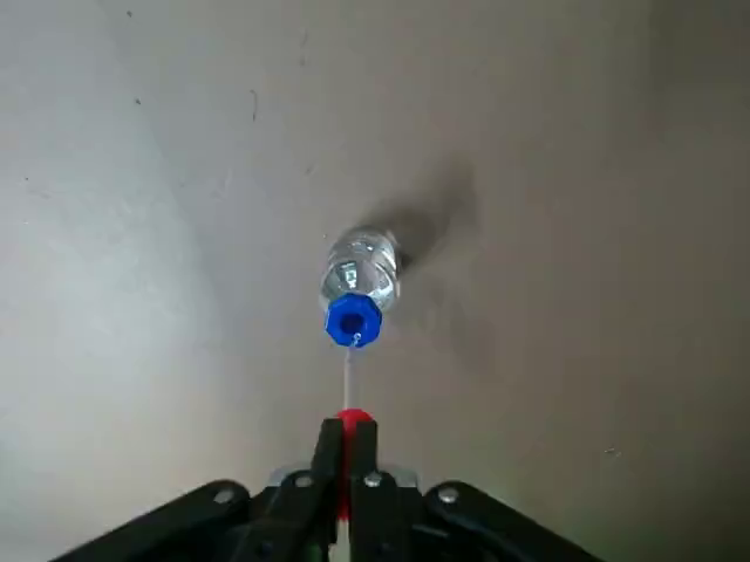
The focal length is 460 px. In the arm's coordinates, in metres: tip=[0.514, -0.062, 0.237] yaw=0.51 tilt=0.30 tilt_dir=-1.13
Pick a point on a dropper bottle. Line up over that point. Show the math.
Dropper bottle: at (360, 274)
Spot straight below the gripper: (370, 248)
Error right in the image ≈ -0.007 m
Error up in the image ≈ -0.008 m
Image right, in the arm's axes = (cos(yaw), sin(yaw)) = (cos(0.51), sin(0.51)) = (0.873, 0.488)
Image up, in the arm's axes = (-sin(yaw), cos(yaw)) = (-0.488, 0.873)
Move = error right × image right + error up × image up = -0.007 × (0.873, 0.488) + (-0.008) × (-0.488, 0.873) = (-0.002, -0.010) m
New position = tip + move = (0.514, -0.062) + (-0.002, -0.010) = (0.512, -0.072) m
Distance to move = √((-0.002)² + (-0.010)²) = 0.010 m
Already lined up (within 0.02 m)? 0.010 < 0.02, so yes
